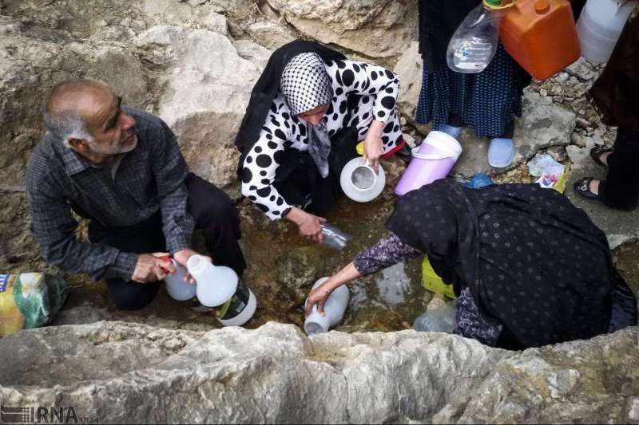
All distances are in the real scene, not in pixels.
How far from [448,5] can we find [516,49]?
45 cm

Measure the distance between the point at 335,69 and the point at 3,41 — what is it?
72.9 inches

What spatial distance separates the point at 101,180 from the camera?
2.36 meters

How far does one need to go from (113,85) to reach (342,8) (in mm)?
1655

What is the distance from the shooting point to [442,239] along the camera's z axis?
2.06 meters

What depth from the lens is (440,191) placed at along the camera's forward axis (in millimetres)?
2131

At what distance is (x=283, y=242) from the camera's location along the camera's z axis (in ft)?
10.8

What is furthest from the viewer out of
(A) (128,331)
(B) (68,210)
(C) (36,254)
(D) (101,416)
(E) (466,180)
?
(E) (466,180)

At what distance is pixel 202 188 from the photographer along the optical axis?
8.87 ft

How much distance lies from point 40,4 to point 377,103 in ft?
7.62

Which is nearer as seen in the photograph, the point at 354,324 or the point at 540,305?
the point at 540,305

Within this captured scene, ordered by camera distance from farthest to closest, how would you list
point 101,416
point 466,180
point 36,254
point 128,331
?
point 466,180
point 36,254
point 128,331
point 101,416

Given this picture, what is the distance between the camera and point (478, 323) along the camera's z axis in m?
2.20

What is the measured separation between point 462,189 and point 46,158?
1.70 meters

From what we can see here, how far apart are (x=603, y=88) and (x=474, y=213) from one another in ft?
3.88

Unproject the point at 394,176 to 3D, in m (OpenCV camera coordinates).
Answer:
(0.48, -0.23, 3.47)

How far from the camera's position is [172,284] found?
2736 mm

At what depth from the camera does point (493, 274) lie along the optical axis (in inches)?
80.6

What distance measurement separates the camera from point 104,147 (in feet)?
7.10

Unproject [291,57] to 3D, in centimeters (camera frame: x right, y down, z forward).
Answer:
(-14, -79, 274)

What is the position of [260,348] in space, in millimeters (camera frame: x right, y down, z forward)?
(-194, 448, 1789)

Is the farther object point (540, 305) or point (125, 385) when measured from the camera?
point (540, 305)
